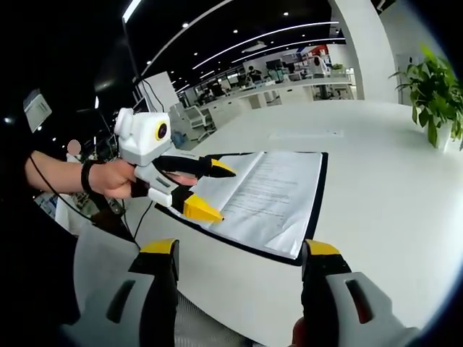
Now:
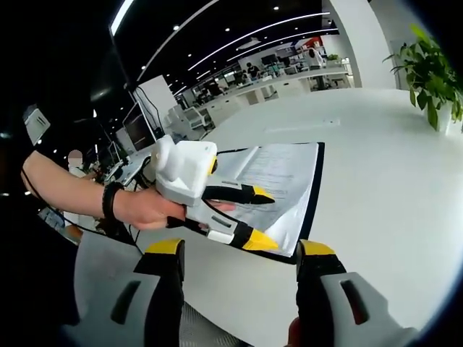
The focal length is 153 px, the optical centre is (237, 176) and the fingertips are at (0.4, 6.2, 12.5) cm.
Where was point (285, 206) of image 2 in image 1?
[290, 211]
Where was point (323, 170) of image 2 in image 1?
[326, 179]
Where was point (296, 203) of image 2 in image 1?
[301, 209]
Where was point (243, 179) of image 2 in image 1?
[249, 183]
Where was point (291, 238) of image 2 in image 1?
[295, 242]
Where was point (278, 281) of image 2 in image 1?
[282, 280]
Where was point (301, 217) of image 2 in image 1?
[305, 222]
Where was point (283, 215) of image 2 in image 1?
[288, 220]
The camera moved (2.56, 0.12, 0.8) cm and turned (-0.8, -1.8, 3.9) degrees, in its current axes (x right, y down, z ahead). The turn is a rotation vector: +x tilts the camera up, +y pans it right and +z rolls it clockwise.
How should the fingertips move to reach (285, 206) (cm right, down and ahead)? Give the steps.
In image 1: (290, 211)
Lens distortion: too large to triangulate
Estimated depth ≈ 25.0 cm
Right of the camera ≈ 8.3 cm
Down from the camera ≈ 5.1 cm
From the fingertips = (right, down, depth) - fingertips = (8.3, 5.1, 25.0) - (0.4, 6.2, 12.5) = (7.9, -1.1, 12.5) cm
Would the fingertips close on that exact spot? no
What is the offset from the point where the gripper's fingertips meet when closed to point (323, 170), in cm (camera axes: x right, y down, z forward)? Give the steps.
In image 1: (326, 179)
Lens distortion: too large to triangulate
Estimated depth ≈ 28.9 cm
Right of the camera ≈ 18.1 cm
Down from the camera ≈ -1.3 cm
From the fingertips = (right, down, depth) - fingertips = (18.1, -1.3, 28.9) - (0.4, 6.2, 12.5) = (17.7, -7.5, 16.4) cm
Would the fingertips close on that exact spot? no
